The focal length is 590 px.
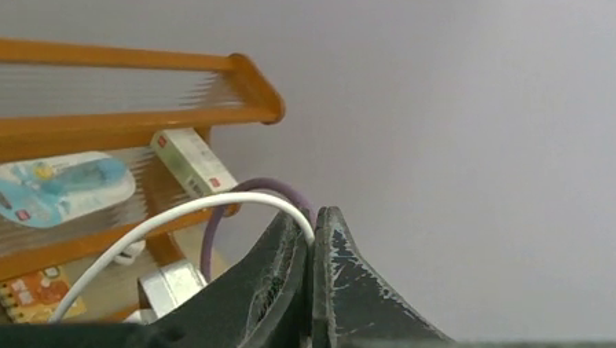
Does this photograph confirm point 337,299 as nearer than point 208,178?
Yes

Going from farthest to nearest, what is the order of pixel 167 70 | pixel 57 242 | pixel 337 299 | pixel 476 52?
1. pixel 476 52
2. pixel 167 70
3. pixel 57 242
4. pixel 337 299

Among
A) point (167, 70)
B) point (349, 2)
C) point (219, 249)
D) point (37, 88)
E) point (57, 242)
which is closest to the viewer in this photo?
point (37, 88)

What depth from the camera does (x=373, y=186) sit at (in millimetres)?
874

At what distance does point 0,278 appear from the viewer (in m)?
0.52

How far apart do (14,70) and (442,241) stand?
584mm

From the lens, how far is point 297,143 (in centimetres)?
91.6

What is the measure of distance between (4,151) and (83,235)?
0.371 feet

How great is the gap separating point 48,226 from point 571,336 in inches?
25.69

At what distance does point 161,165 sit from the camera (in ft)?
2.49

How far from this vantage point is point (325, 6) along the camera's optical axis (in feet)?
2.83

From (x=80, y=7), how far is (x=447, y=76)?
1.567 feet

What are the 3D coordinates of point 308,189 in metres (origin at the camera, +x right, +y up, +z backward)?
(0.003, -0.022, -0.920)

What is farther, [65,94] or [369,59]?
[369,59]

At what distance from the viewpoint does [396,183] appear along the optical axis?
2.814 feet

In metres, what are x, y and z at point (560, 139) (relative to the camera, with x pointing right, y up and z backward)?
(0.331, 0.045, -0.753)

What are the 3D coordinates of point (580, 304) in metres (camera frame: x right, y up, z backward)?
(0.361, -0.172, -0.775)

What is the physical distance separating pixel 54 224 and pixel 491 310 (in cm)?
57.1

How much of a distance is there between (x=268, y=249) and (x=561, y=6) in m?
0.74

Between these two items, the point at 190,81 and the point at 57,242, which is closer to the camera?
the point at 57,242

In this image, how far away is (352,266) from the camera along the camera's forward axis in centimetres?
10.2

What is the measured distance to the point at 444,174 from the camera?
2.706ft

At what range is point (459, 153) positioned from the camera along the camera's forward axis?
2.661 feet
